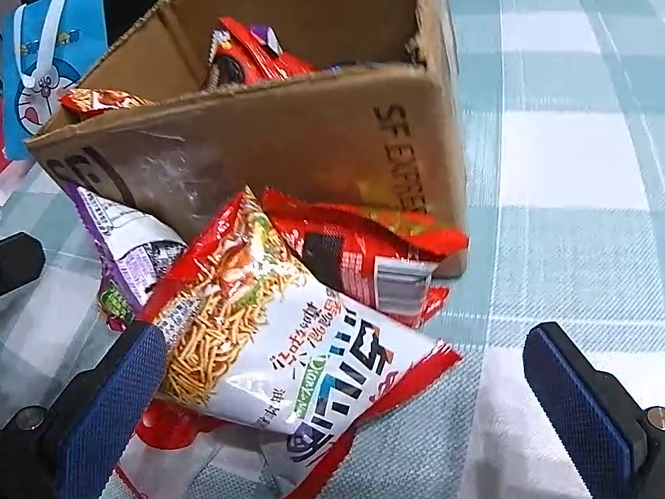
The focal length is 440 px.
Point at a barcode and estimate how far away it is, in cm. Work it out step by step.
Pixel: (401, 282)
Endpoints: (374, 284), (427, 290)
Span in pixels = √((427 − 374)² + (290 − 284)²) = 53 px
Physical span ≈ 1.9 cm
Distance = focal length × physical span / span in pixels = 440 × 1.9 / 53 = 15.8 cm
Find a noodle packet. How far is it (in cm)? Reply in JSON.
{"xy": [271, 350], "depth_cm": 13.7}
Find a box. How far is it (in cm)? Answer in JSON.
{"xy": [350, 135], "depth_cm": 14.3}
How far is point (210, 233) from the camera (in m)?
0.153
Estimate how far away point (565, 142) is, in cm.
24.3
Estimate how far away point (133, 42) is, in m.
0.271
